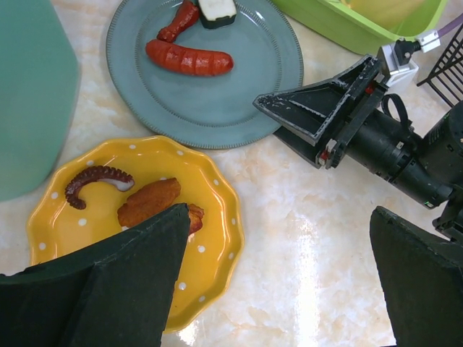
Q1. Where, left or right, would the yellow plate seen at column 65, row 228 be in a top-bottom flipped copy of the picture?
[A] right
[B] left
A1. [B] left

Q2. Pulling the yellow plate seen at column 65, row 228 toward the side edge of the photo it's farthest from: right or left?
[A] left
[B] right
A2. [B] right

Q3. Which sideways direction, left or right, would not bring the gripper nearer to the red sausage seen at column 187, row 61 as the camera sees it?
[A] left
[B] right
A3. [B] right

